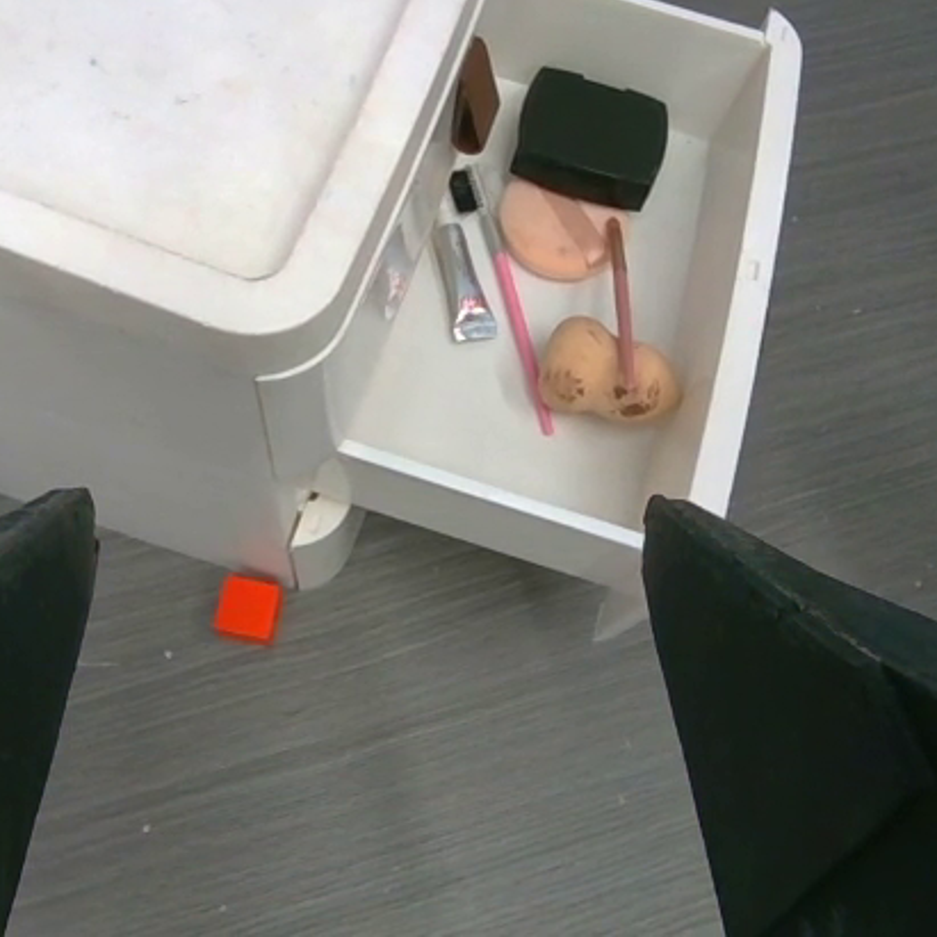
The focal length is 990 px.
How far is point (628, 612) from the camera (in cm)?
37.2
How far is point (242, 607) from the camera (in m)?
0.431
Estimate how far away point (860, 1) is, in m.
0.629
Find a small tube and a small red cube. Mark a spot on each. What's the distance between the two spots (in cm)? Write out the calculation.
Small tube: at (473, 322), depth ≈ 42.0 cm
Small red cube: at (251, 596), depth ≈ 43.3 cm
Gap in the image plane ≈ 15.3 cm
Depth gap = 43.3 - 42.0 = 1.3 cm
Straight-line distance = √(gap in the image plane² + depth gap²) = √(15.3² + 1.3²) = 15.4 cm
